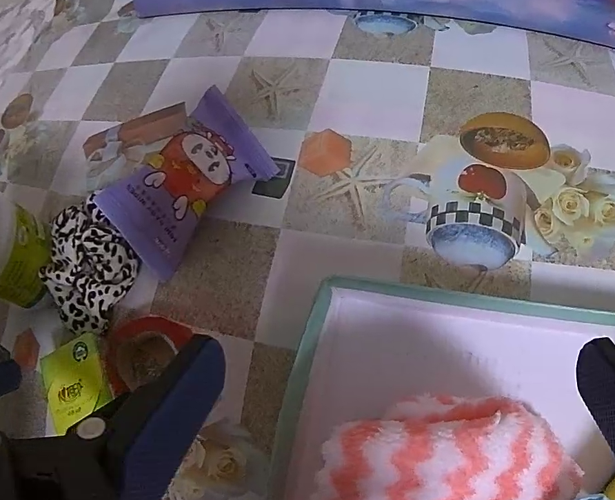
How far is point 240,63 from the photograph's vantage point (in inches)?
10.99

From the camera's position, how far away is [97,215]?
0.220 meters

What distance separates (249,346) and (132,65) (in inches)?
9.85

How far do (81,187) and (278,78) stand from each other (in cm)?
16.0

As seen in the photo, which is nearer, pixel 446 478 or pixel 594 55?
pixel 446 478

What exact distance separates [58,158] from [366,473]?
0.307m

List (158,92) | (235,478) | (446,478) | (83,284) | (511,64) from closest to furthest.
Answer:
(446,478)
(235,478)
(83,284)
(511,64)
(158,92)

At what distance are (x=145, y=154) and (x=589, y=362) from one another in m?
0.273

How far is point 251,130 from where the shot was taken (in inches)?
9.14

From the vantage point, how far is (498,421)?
0.377 ft

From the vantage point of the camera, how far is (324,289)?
18.0cm

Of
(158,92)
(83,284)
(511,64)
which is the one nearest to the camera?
(83,284)

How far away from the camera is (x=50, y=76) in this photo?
339mm

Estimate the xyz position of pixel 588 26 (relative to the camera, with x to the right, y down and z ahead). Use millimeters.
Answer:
(192, -158, 219)

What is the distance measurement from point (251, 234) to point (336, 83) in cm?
11.0

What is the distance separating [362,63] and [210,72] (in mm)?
110

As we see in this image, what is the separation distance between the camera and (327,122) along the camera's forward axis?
0.803ft

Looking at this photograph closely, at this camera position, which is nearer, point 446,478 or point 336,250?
point 446,478

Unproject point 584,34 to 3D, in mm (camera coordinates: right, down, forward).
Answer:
(191, -153, 225)

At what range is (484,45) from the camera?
243 millimetres

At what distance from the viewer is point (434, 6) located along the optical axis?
0.253m

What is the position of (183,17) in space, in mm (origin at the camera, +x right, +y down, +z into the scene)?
(-117, -195, 319)

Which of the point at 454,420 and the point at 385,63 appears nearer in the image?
the point at 454,420
